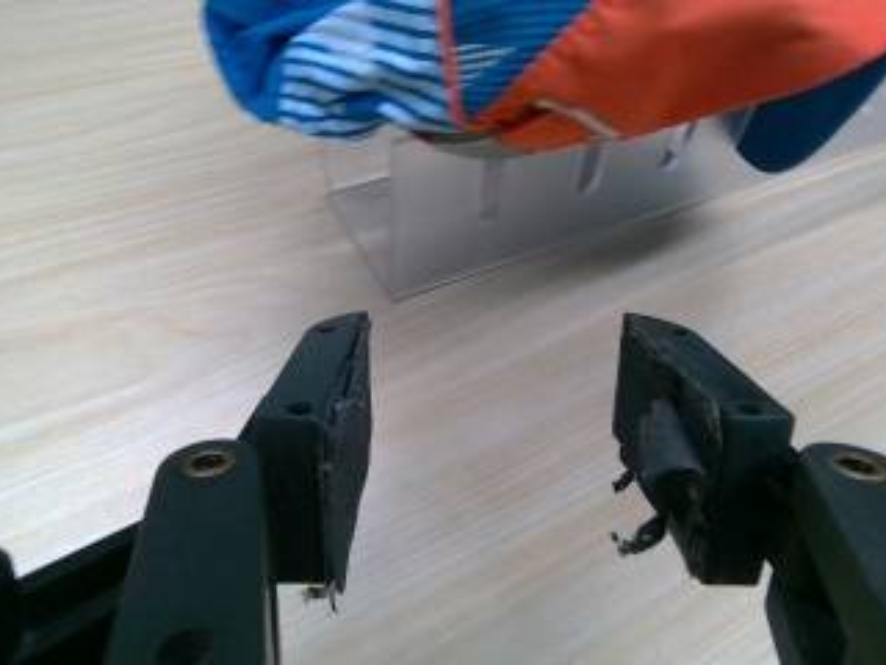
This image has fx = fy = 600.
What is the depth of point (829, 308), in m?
0.228
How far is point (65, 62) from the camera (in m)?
0.288
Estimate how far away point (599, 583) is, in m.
0.160
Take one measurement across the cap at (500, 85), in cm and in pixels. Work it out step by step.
True span ~ 17.2 cm
Edges: (228, 85), (879, 85)
Apparent span = 879 - 228 = 651 px
